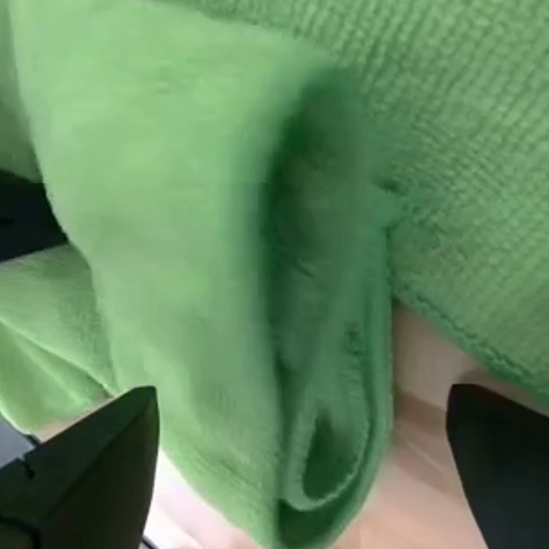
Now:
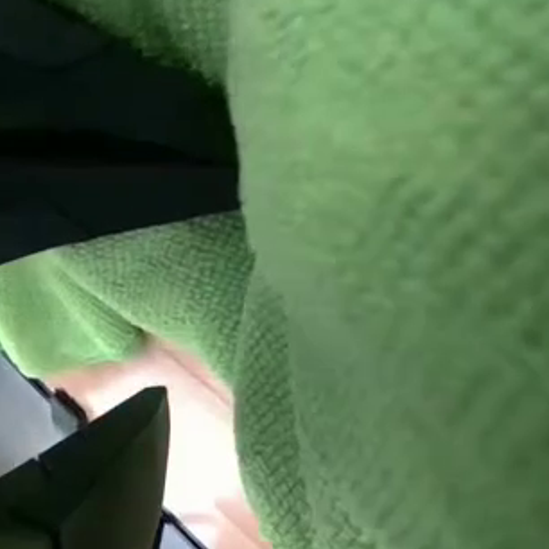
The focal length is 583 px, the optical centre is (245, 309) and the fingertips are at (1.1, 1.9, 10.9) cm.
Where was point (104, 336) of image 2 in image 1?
[75, 388]
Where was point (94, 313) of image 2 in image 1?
[60, 369]
